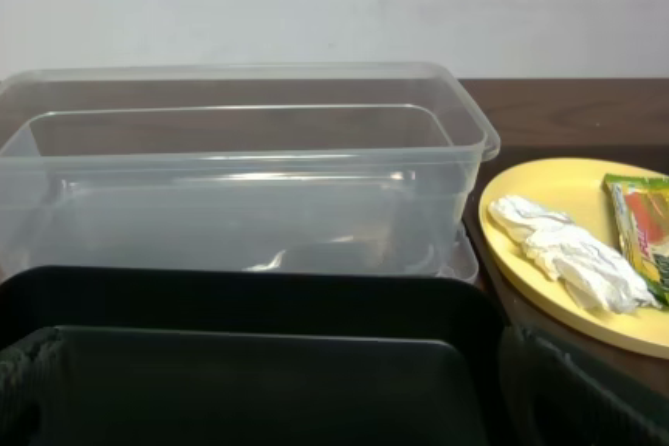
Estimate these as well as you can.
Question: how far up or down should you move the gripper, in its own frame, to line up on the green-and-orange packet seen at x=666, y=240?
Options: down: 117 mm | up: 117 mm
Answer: down: 117 mm

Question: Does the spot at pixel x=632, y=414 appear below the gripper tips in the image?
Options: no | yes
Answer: yes

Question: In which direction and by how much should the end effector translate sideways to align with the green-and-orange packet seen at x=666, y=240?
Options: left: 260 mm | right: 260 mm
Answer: right: 260 mm

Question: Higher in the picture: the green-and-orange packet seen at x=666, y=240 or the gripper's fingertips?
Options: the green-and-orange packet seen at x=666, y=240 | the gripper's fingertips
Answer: the green-and-orange packet seen at x=666, y=240

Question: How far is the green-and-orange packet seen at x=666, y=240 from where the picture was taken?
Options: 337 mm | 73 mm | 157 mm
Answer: 337 mm

